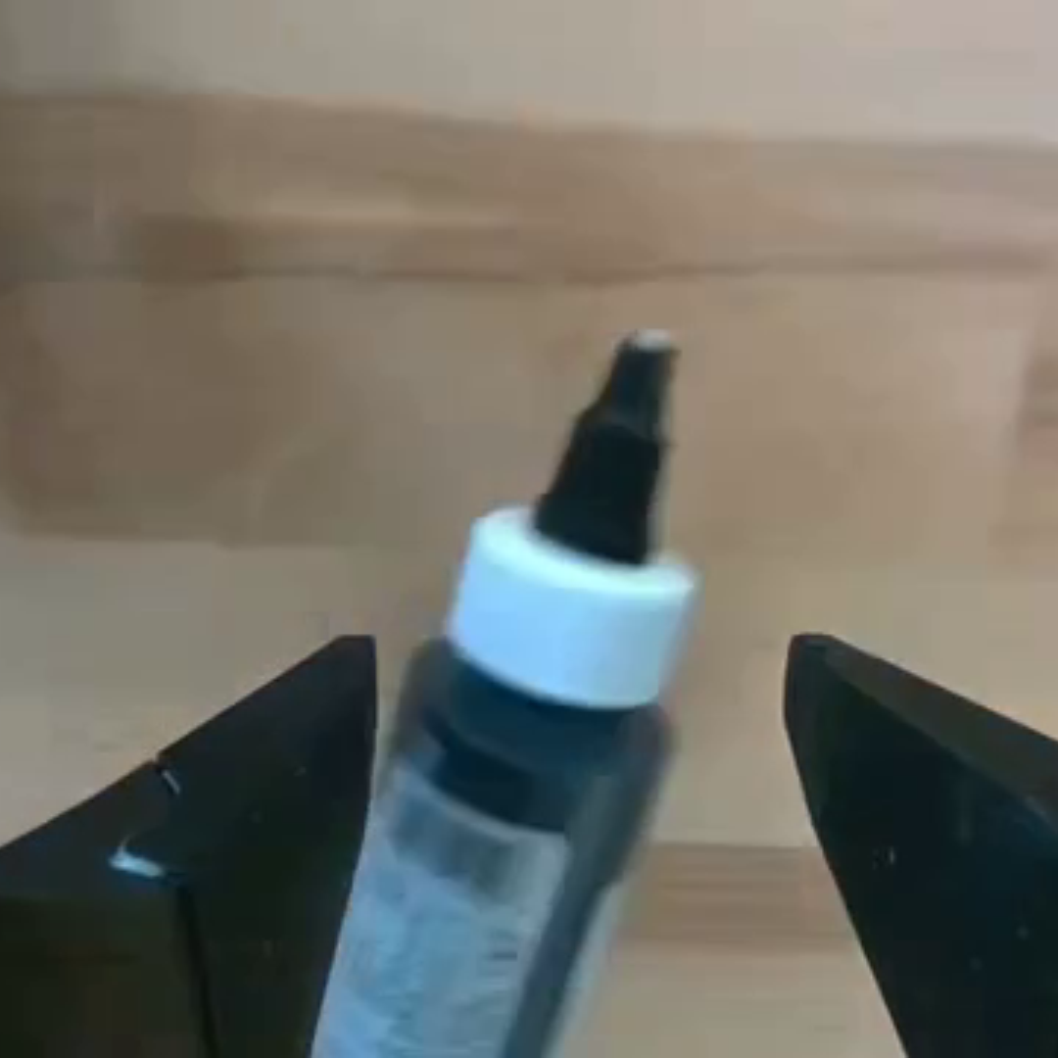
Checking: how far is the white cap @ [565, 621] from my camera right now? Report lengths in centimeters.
~10.6 cm.
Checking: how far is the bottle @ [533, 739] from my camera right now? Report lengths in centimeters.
~10.7 cm.
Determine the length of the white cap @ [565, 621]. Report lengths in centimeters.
~2.7 cm.
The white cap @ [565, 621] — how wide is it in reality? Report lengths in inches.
~0.6 in.
